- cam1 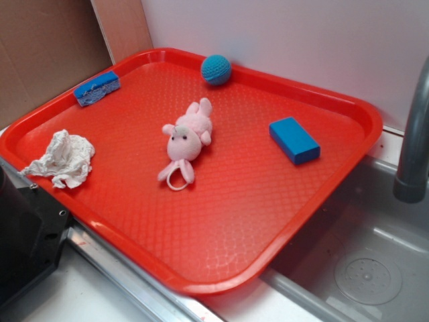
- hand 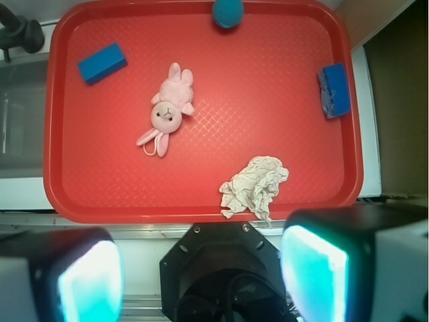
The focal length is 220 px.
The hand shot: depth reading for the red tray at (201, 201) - 27.9 cm
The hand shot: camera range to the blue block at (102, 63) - 27.5 cm
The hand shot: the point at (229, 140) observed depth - 28.6 cm
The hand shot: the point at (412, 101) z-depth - 24.5 cm
